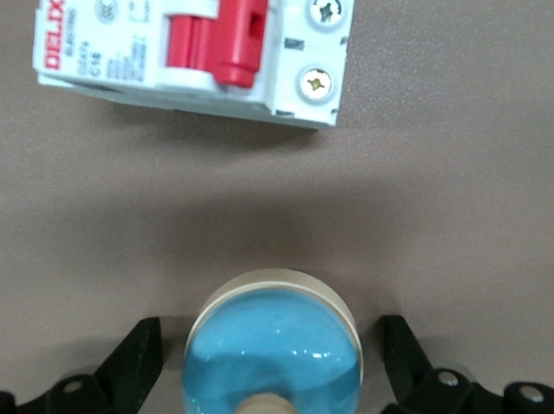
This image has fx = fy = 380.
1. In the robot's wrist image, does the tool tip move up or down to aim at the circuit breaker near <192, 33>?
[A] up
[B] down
[A] up
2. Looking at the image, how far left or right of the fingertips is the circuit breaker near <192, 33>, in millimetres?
left: 9 millimetres
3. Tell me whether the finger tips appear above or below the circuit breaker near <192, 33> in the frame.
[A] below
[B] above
[A] below
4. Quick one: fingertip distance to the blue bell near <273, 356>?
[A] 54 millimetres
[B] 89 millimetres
[A] 54 millimetres
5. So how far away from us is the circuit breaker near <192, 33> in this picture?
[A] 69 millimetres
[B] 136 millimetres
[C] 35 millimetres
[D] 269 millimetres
[A] 69 millimetres
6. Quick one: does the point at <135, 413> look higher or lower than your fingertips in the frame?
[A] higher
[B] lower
[B] lower
